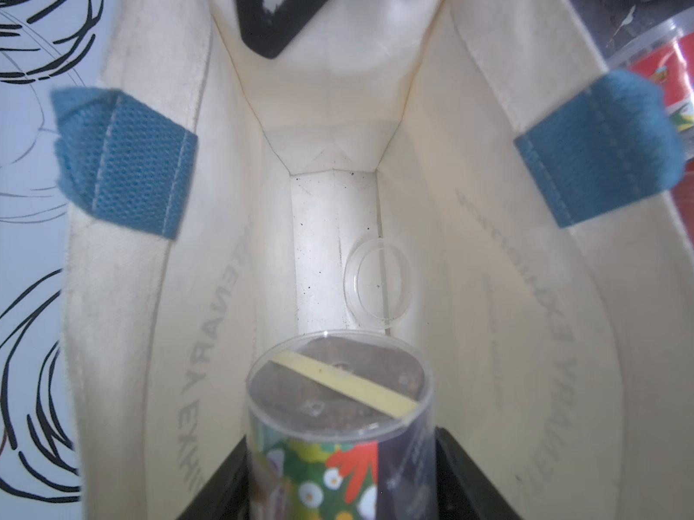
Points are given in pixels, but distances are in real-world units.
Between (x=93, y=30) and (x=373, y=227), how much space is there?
1.430 feet

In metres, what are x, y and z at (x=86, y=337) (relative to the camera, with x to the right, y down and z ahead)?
(-0.074, 0.021, 0.082)

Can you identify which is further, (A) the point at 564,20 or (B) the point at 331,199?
(B) the point at 331,199

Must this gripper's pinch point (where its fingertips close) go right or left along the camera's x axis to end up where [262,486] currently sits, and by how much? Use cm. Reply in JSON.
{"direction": "left", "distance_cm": 1.9}

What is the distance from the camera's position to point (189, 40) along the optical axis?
0.110m

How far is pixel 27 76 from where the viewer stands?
1.055 feet

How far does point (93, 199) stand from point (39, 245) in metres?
0.368

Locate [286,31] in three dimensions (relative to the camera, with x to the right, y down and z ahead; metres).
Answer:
(-0.024, -0.085, 0.116)

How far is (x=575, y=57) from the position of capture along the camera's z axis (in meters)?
0.092

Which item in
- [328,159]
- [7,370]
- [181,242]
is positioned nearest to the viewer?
[181,242]

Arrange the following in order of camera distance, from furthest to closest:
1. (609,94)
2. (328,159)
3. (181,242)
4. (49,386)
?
(49,386) → (328,159) → (181,242) → (609,94)

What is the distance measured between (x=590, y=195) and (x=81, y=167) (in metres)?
0.156

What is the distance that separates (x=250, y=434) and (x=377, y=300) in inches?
9.30

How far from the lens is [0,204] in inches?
11.87

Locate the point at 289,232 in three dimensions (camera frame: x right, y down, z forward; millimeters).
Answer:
(-58, -27, 298)

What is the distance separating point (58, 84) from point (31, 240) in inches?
6.94

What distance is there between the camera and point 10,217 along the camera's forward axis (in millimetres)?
307

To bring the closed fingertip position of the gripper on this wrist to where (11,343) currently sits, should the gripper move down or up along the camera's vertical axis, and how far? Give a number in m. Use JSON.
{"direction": "down", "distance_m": 0.031}

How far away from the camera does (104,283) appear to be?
3.37 inches

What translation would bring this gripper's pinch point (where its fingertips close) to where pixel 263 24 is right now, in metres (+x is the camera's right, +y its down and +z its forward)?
(-0.032, -0.137, 0.018)

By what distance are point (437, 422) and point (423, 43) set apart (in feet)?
0.803

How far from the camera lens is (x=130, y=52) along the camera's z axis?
89mm

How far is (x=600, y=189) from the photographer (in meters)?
0.096

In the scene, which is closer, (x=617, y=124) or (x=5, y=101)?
(x=617, y=124)

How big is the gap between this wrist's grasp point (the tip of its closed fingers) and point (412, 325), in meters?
0.197

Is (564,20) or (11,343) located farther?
(11,343)

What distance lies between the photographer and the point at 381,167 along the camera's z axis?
0.288m
